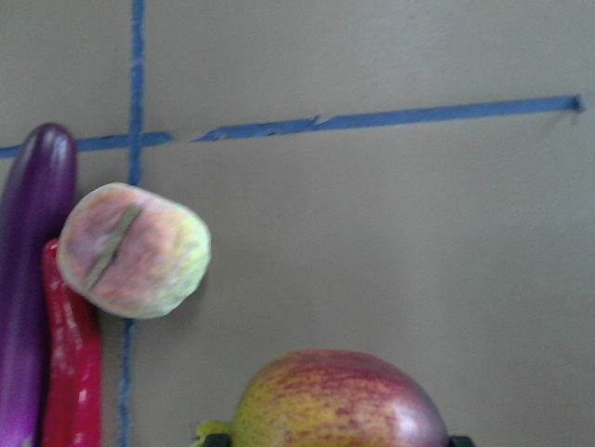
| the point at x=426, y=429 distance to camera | 5.4 in. |
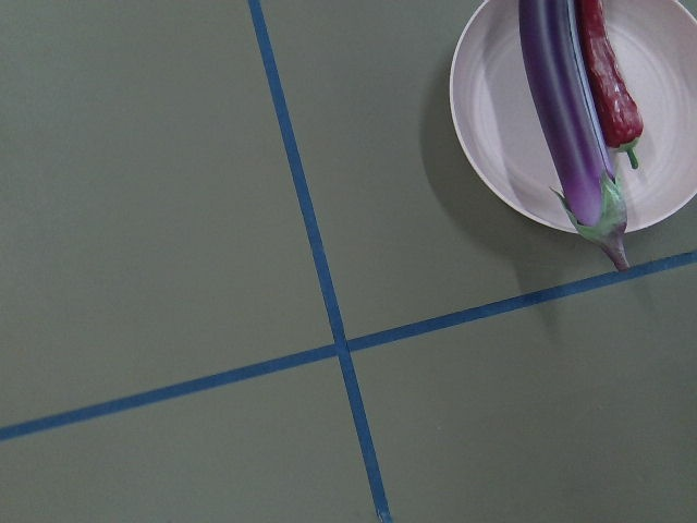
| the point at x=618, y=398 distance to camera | 16.0 in. |
